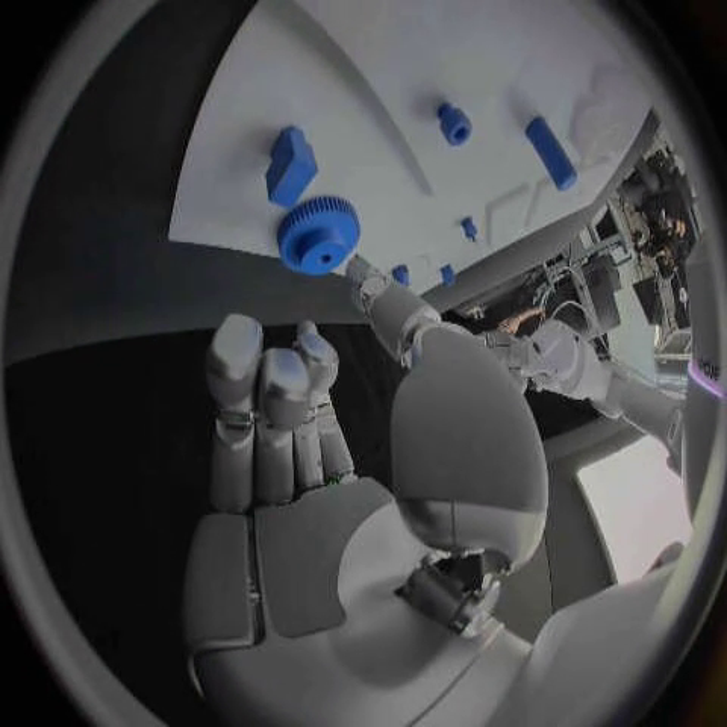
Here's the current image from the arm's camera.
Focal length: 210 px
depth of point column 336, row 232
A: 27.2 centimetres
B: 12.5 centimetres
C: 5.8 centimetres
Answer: B
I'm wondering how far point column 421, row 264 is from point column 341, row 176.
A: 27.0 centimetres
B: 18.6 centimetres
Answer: B
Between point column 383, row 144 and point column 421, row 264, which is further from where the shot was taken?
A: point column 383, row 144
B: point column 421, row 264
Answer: B
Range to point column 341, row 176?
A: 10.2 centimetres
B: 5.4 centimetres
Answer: A
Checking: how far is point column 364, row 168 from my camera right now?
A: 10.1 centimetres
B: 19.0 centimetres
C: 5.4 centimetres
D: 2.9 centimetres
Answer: A
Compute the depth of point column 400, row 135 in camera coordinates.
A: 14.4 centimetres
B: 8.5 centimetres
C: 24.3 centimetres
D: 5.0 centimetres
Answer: B
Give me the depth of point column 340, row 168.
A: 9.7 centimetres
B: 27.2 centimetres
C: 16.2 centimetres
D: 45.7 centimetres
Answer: A
